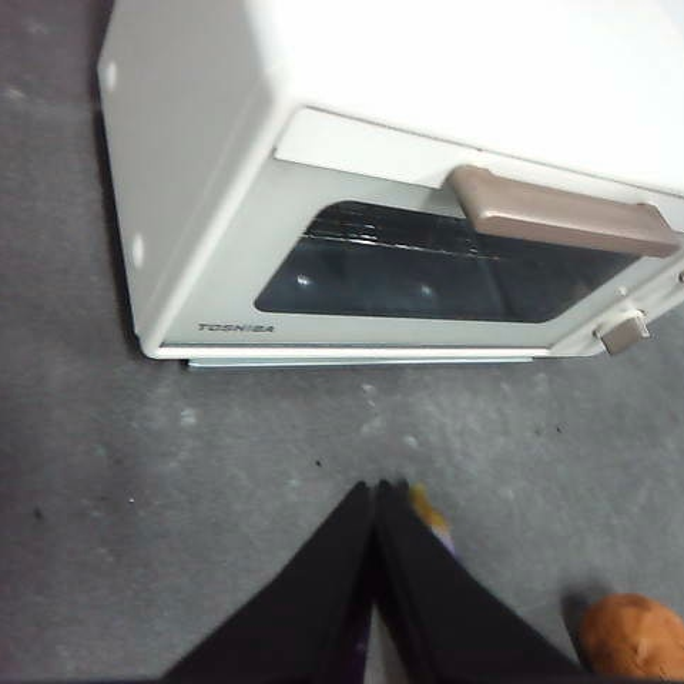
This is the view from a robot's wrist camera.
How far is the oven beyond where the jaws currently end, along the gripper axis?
Approximately 166 mm.

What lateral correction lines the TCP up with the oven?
Right 24 mm.

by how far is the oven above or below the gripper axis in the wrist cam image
Up 38 mm.

